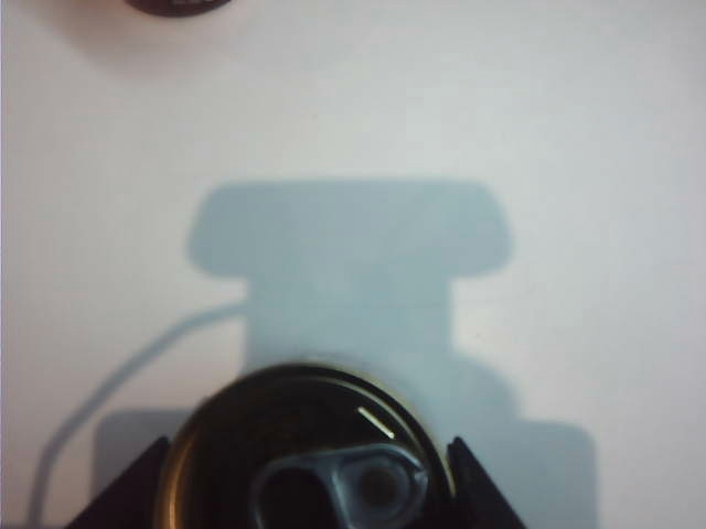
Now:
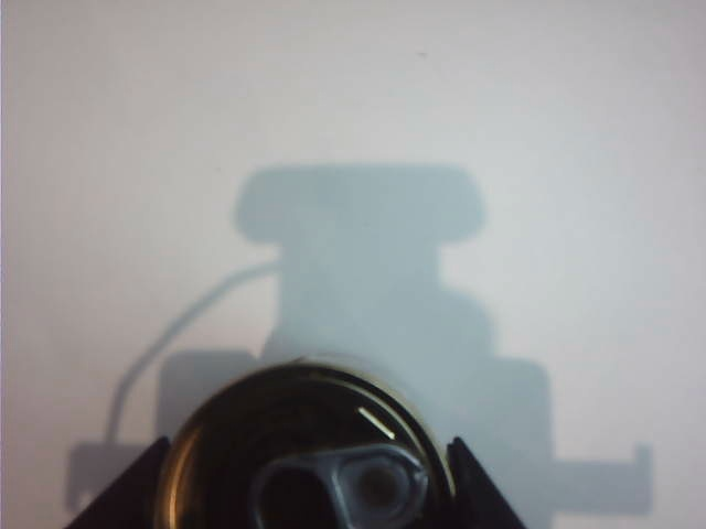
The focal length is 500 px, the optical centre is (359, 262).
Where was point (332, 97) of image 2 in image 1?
out of view
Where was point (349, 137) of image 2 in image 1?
out of view
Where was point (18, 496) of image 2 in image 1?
out of view
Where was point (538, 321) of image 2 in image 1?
out of view
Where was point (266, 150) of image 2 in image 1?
out of view
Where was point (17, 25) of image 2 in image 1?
out of view
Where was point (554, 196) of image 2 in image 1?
out of view
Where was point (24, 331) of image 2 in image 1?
out of view
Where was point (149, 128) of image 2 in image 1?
out of view
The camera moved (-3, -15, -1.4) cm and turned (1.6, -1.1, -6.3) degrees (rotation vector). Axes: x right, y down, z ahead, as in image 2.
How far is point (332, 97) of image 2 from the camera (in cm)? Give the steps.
In image 1: out of view, so can't triangulate
Depth by eye: about 18.0 cm
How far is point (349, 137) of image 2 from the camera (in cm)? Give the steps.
In image 1: out of view, so can't triangulate
Depth by eye: about 17.7 cm
